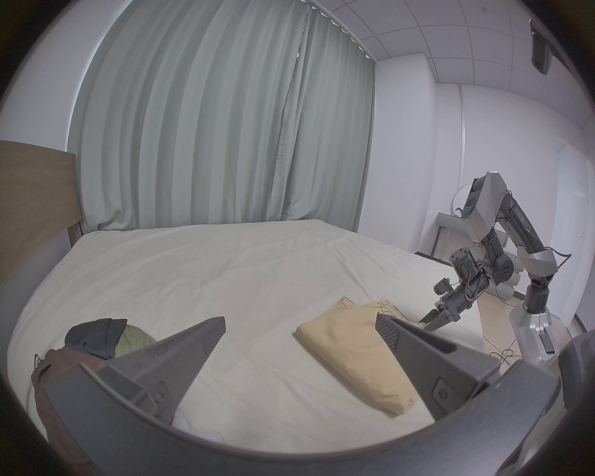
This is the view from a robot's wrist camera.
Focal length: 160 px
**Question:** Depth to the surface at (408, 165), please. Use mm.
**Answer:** 1713 mm

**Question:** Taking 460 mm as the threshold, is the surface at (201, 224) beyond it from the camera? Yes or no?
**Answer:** yes

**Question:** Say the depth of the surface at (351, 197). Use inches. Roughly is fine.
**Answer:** 77 in

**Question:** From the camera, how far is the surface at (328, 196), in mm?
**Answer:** 1731 mm

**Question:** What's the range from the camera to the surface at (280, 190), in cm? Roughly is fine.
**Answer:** 133 cm

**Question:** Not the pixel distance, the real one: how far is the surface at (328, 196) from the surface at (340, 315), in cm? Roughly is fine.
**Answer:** 155 cm

